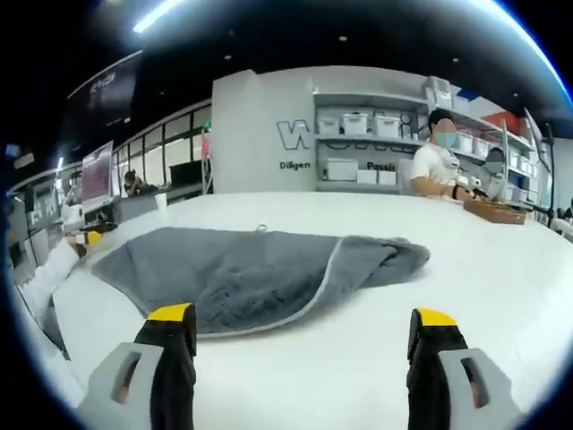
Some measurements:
Operator: Can you see whether point <295, 166> or point <161, 219> is farther from the camera?
Robot: Point <295, 166> is further away.
Operator: please estimate depth for point <338, 380>
No need to be exact.
Robot: About 0.1 m.
Operator: For this image, determine the depth of point <187, 107>. No need to be exact.
Robot: Estimated at 3.0 m.
Operator: i need the depth for point <209, 157>
No need to be exact.
Robot: Looks like 2.6 m.
Operator: Give the depth of point <300, 106> relative to the camera. No need to be exact.
Robot: Its depth is about 2.5 m.
Operator: In this picture, how far from the camera is point <346, 74>? No need to be exact.
Robot: The depth is 2.2 m.
